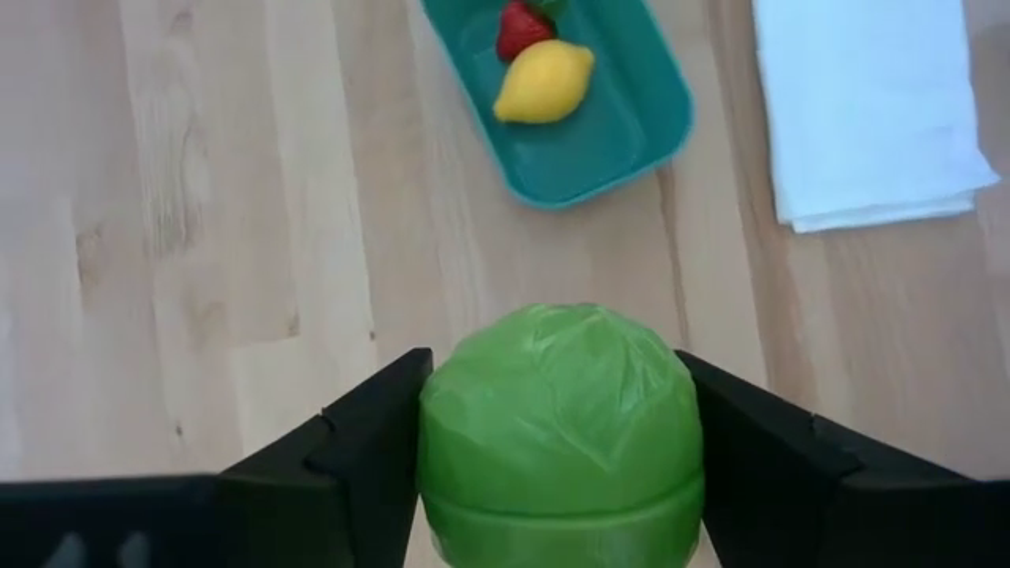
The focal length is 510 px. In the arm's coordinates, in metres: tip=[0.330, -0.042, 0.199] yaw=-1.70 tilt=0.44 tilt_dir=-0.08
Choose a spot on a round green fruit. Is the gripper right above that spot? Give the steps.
Round green fruit: pixel (562, 426)
Spot straight below the gripper: (556, 378)
Offset right in the picture ≈ -0.001 m
Offset up in the picture ≈ -0.004 m
Picture right, in the arm's axes = (cos(yaw), sin(yaw)) = (cos(-1.70), sin(-1.70)) = (-0.129, -0.992)
Picture up, in the arm's axes = (-sin(yaw), cos(yaw)) = (0.992, -0.129)
Move = offset right * picture right + offset up * picture up = -0.001 * (-0.129, -0.992) + (-0.004) * (0.992, -0.129) = (-0.004, 0.002) m
Target = tip + move = (0.330, -0.042) + (-0.004, 0.002) = (0.326, -0.040) m
Distance to move = sqrt((-0.004)^2 + 0.002^2) = 0.004 m
Lined up (within 0.02 m)? 0.004 < 0.02, so yes
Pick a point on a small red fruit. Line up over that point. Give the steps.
Small red fruit: pixel (521, 29)
Spot straight below the gripper: (556, 378)
Offset right in the picture ≈ -0.007 m
Offset up in the picture ≈ 0.183 m
Picture right, in the arm's axes = (cos(yaw), sin(yaw)) = (cos(-1.70), sin(-1.70)) = (-0.129, -0.992)
Picture up, in the arm's axes = (-sin(yaw), cos(yaw)) = (0.992, -0.129)
Move = offset right * picture right + offset up * picture up = -0.007 * (-0.129, -0.992) + 0.183 * (0.992, -0.129) = (0.182, -0.017) m
Target = tip + move = (0.330, -0.042) + (0.182, -0.017) = (0.512, -0.059) m
Distance to move = sqrt(0.182^2 + (-0.017)^2) = 0.183 m
Already lined up (within 0.02 m)? 0.183 >= 0.02, so no
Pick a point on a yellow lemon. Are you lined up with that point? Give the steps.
Yellow lemon: pixel (543, 84)
Spot straight below the gripper: (556, 378)
Offset right in the picture ≈ 0.005 m (measured parallel to the ground, though from here the point appears left of the landing spot)
Offset up in the picture ≈ 0.145 m
Picture right, in the arm's axes = (cos(yaw), sin(yaw)) = (cos(-1.70), sin(-1.70)) = (-0.129, -0.992)
Picture up, in the arm's axes = (-sin(yaw), cos(yaw)) = (0.992, -0.129)
Move = offset right * picture right + offset up * picture up = 0.005 * (-0.129, -0.992) + 0.145 * (0.992, -0.129) = (0.143, -0.024) m
Target = tip + move = (0.330, -0.042) + (0.143, -0.024) = (0.473, -0.066) m
Distance to move = sqrt(0.143^2 + (-0.024)^2) = 0.145 m
Lined up (within 0.02 m)? 0.145 >= 0.02, so no
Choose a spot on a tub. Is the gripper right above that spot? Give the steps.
Tub: pixel (633, 142)
Spot straight below the gripper: (556, 378)
Offset right in the picture ≈ 0.060 m
Offset up in the picture ≈ 0.125 m
Picture right, in the arm's axes = (cos(yaw), sin(yaw)) = (cos(-1.70), sin(-1.70)) = (-0.129, -0.992)
Picture up, in the arm's axes = (-sin(yaw), cos(yaw)) = (0.992, -0.129)
Move = offset right * picture right + offset up * picture up = 0.060 * (-0.129, -0.992) + 0.125 * (0.992, -0.129) = (0.116, -0.076) m
Target = tip + move = (0.330, -0.042) + (0.116, -0.076) = (0.446, -0.118) m
Distance to move = sqrt(0.116^2 + (-0.076)^2) = 0.139 m
Lined up (within 0.02 m)? 0.139 >= 0.02, so no
